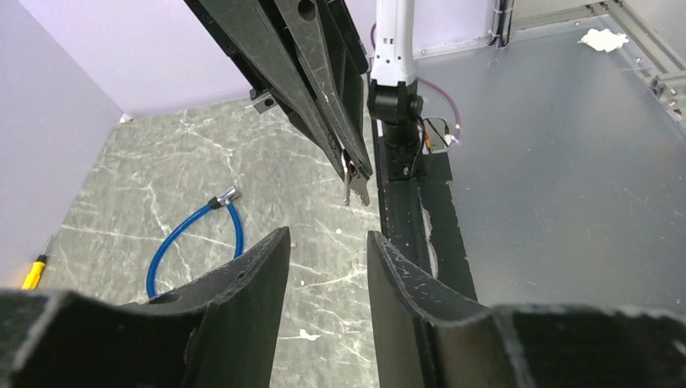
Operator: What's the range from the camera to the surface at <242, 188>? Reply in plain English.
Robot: The surface at <242, 188> sits about 71.6 centimeters away.
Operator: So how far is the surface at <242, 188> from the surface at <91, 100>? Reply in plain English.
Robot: That's roughly 53.5 centimeters.
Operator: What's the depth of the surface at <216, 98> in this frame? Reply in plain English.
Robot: That's 95.7 centimeters.
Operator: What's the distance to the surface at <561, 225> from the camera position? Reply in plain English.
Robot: It's 52.4 centimeters away.
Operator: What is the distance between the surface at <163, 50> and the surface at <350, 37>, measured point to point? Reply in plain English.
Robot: 81.6 centimeters
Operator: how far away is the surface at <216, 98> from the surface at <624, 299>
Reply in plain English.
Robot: I'd say 96.5 centimeters.
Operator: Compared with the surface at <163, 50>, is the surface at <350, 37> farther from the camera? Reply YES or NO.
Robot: NO
